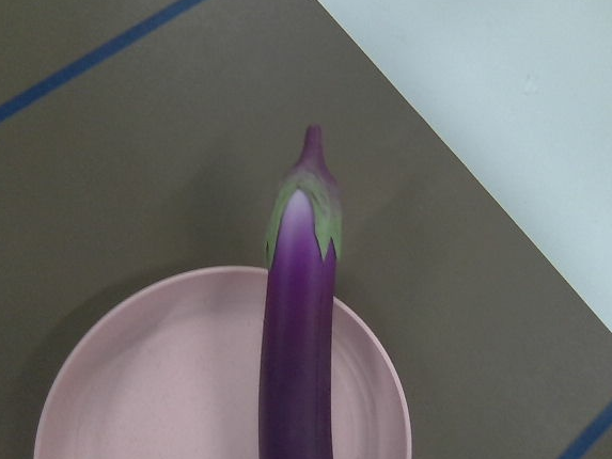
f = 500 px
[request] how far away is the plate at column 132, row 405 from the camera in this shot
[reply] 27.5 cm
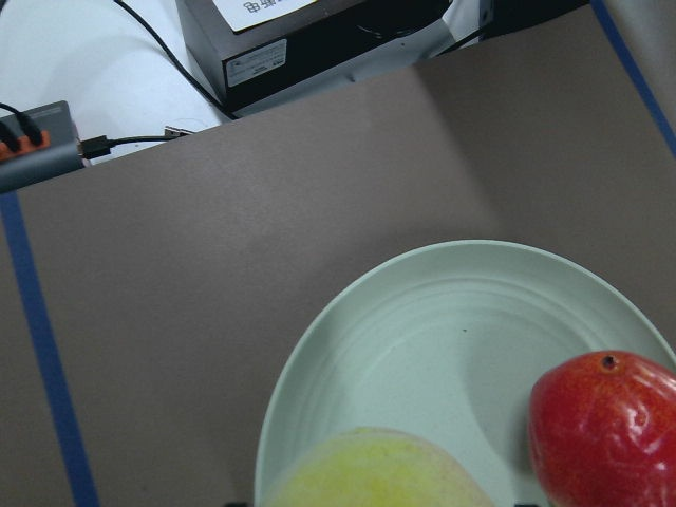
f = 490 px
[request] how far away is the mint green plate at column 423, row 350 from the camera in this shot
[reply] 26.8 cm
